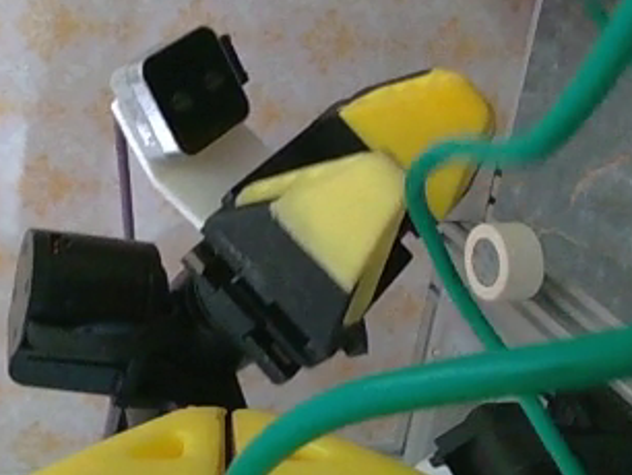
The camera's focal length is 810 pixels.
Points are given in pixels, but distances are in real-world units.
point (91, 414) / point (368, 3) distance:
48.5 cm
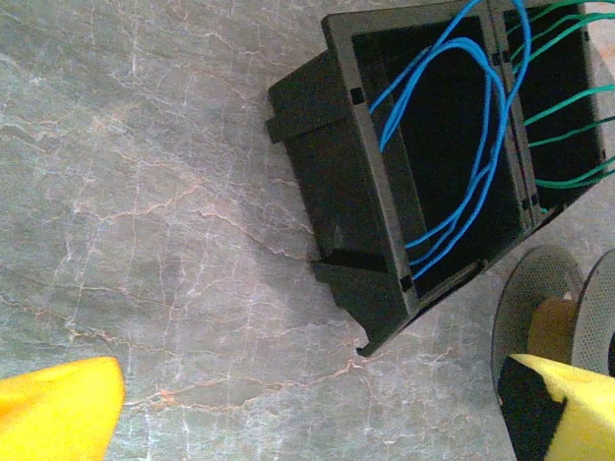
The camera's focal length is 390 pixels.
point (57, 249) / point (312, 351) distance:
15.7 cm
